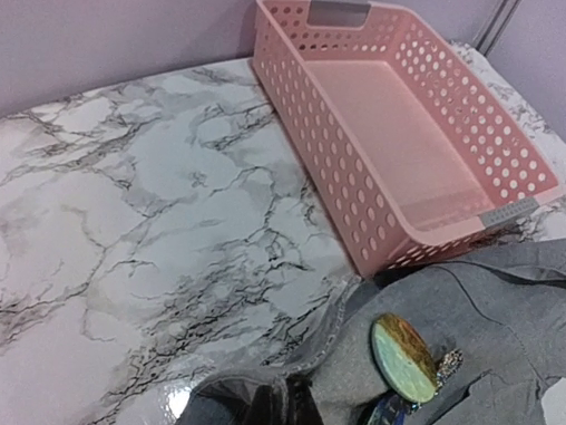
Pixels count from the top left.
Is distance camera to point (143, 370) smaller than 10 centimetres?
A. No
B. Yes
A
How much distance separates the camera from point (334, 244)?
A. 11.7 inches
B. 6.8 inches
A
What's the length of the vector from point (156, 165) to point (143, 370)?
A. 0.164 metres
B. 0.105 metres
A
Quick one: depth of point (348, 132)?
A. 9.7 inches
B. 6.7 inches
A
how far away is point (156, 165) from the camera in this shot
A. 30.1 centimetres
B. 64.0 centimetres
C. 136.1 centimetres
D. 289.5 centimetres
A
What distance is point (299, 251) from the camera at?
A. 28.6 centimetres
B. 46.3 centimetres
A
